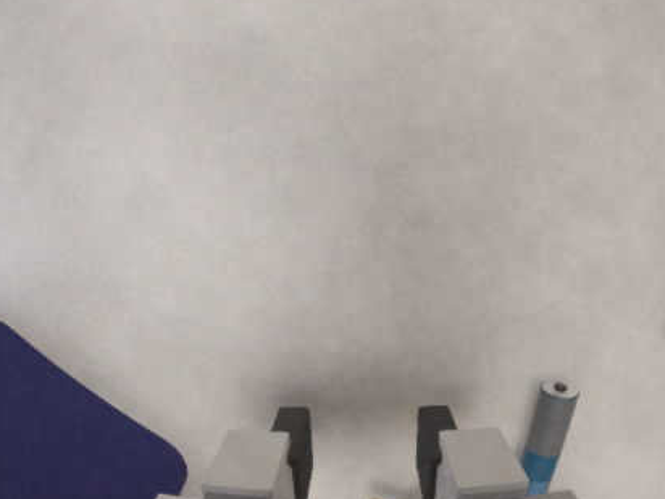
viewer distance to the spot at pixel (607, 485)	14.8 centimetres
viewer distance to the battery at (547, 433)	12.8 centimetres
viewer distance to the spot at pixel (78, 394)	13.5 centimetres
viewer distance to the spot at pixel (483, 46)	11.9 centimetres
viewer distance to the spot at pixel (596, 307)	13.4 centimetres
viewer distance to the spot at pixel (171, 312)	13.5 centimetres
